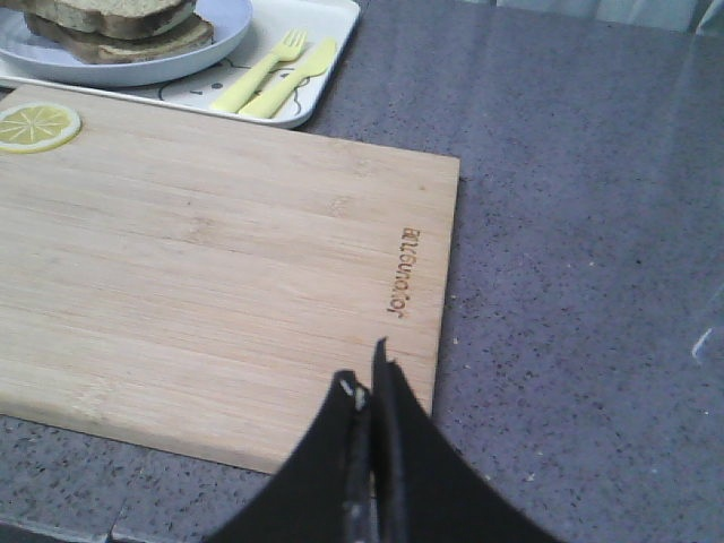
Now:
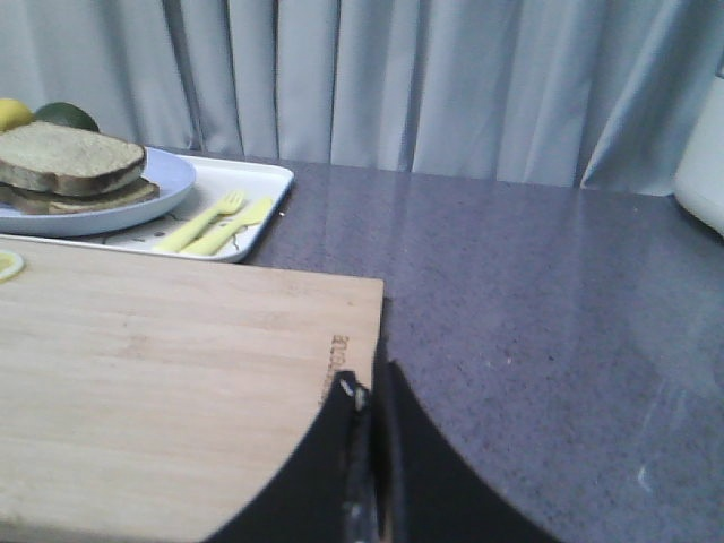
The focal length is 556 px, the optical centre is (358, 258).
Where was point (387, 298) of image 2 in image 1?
[462, 178]
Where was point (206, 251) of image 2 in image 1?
[266, 111]
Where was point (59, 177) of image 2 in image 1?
[105, 16]
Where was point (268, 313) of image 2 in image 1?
[335, 198]
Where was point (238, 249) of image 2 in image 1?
[300, 108]
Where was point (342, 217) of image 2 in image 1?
[414, 68]
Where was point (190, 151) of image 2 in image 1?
out of view
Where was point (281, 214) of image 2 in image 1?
[346, 62]
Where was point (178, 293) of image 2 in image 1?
[240, 167]
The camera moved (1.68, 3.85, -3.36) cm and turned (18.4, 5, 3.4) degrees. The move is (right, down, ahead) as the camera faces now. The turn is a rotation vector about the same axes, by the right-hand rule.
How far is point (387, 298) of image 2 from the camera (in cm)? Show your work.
Same point in image 1: (462, 178)
Lens distortion: small
Without the rotation = (462, 178) rotated by (-18.4, -5, -3.4) degrees = (413, 353)
Shift in y = 353 − 298 = 55 px
Pixels from centre = 353 − 258 = 95 px
Depth = (focal length × move down − pixels from centre × move ahead) ÷ shift = (556 × 3.85 − 95 × (-3.36)) ÷ 55 = (2140.6 − (-319.2)) ÷ 55 = 2459.8 ÷ 55 = 44.7 cm
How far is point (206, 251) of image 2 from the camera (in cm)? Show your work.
Same point in image 1: (266, 111)
Lens distortion: small
Without the rotation = (266, 111) rotated by (-18.4, -5, -3.4) degrees = (215, 299)
Shift in y = 299 − 251 = 48 px
Pixels from centre = 299 − 258 = 41 px
Depth = (focal length × move down − pixels from centre × move ahead) ÷ shift = (556 × 3.85 − 41 × (-3.36)) ÷ 48 = (2140.6 − (-137.76)) ÷ 48 = 2278.36 ÷ 48 = 47.5 cm
